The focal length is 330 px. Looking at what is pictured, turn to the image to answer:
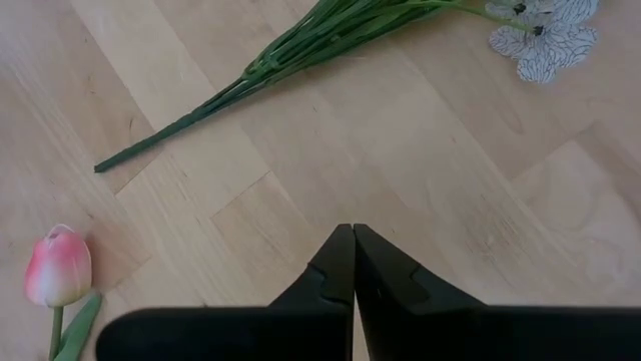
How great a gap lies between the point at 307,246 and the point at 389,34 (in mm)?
118

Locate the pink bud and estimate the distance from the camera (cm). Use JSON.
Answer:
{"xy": [60, 266], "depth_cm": 17.8}

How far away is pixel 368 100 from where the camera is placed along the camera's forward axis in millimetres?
167

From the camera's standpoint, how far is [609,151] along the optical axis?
14.3 centimetres

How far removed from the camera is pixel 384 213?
0.164 m

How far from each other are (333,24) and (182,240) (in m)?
0.144

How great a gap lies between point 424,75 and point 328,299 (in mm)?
136

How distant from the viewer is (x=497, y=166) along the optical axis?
0.501 ft

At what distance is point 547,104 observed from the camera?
0.148 meters

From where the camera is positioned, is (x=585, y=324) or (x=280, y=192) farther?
(x=280, y=192)

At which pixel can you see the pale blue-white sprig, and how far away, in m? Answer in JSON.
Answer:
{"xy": [546, 35], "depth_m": 0.129}

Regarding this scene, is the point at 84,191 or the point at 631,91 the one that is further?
the point at 84,191

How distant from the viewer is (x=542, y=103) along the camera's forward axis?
14.9 centimetres

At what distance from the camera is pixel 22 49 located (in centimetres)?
21.7

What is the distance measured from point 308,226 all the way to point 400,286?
110 mm

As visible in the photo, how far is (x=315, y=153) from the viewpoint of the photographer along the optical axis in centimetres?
17.2

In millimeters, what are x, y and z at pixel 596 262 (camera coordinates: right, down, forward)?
(124, 36, 143)

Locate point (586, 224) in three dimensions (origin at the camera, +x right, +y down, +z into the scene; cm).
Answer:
(12.0, 1.9, 14.4)

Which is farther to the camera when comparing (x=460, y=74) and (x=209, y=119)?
(x=209, y=119)
